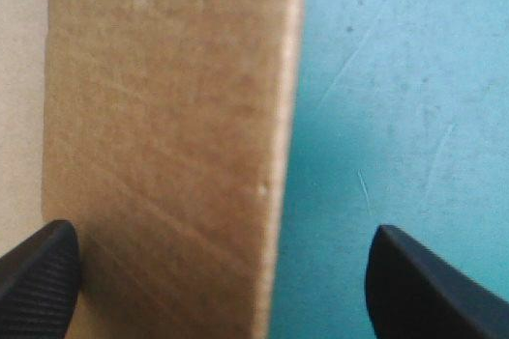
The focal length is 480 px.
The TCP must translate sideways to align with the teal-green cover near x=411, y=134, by 7 centimeters right.
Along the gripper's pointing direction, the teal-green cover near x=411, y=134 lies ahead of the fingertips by 6 centimeters.
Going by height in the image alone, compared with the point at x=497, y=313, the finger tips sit higher.
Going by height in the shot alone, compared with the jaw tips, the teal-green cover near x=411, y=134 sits higher.
